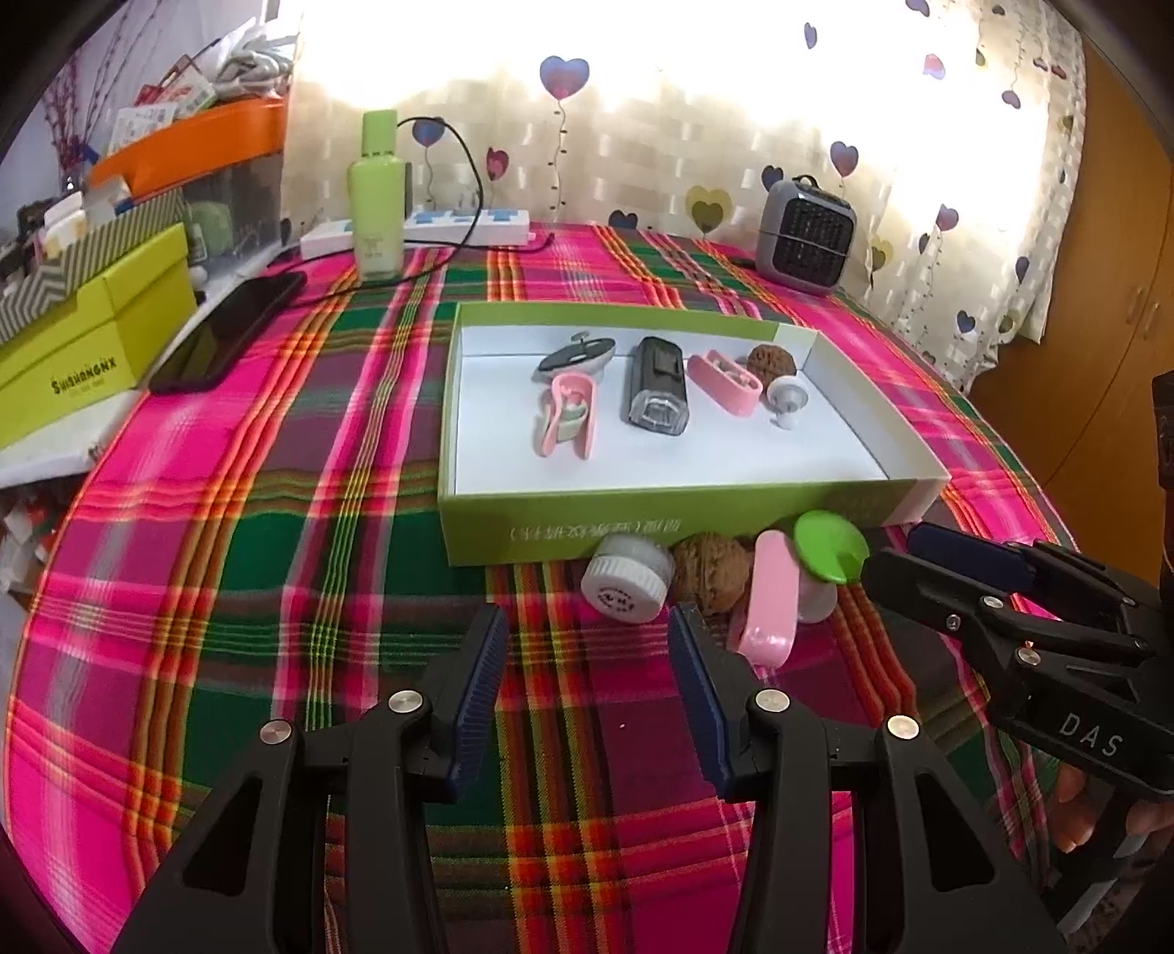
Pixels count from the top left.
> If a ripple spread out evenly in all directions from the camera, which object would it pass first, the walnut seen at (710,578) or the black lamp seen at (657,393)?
The walnut.
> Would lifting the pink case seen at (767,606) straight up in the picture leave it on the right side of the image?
Yes.
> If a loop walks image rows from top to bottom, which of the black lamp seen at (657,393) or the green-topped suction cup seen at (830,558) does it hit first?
The black lamp.
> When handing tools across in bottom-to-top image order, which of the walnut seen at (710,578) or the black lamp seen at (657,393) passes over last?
The black lamp.
